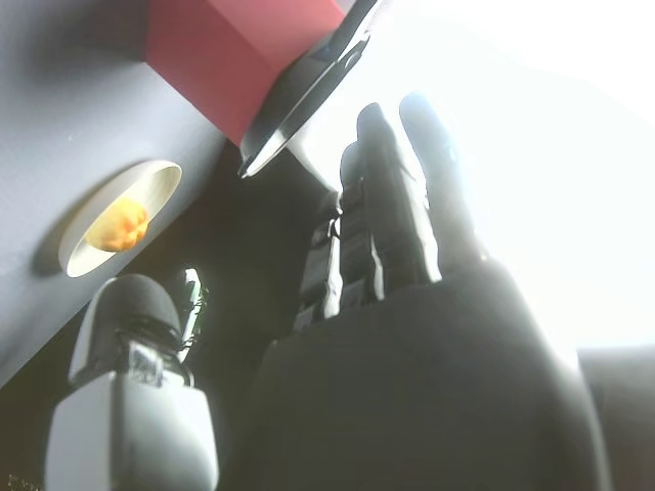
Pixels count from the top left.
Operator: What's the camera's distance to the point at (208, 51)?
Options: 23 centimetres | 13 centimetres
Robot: 23 centimetres
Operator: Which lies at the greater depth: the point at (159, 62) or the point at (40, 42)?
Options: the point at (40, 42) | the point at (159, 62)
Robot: the point at (159, 62)
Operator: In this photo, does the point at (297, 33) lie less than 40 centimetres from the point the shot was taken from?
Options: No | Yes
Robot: Yes
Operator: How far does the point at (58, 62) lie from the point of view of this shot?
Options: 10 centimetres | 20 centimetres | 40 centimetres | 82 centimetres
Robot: 20 centimetres
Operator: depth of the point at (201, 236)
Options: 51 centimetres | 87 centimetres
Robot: 87 centimetres
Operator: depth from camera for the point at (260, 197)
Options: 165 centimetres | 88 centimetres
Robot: 88 centimetres
